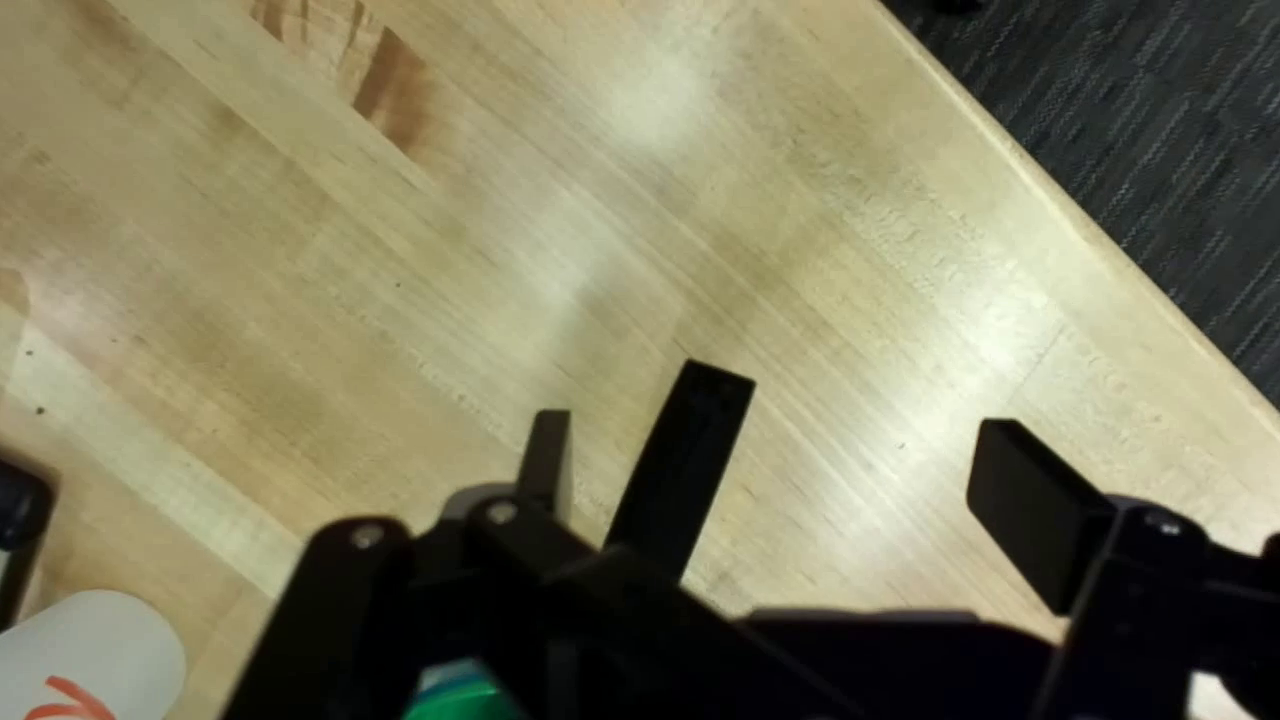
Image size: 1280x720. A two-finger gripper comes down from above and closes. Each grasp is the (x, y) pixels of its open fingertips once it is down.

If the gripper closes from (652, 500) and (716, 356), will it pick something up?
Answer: No

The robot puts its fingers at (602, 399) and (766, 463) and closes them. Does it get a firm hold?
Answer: Yes

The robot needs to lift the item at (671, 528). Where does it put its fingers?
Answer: [[606, 403], [760, 457]]

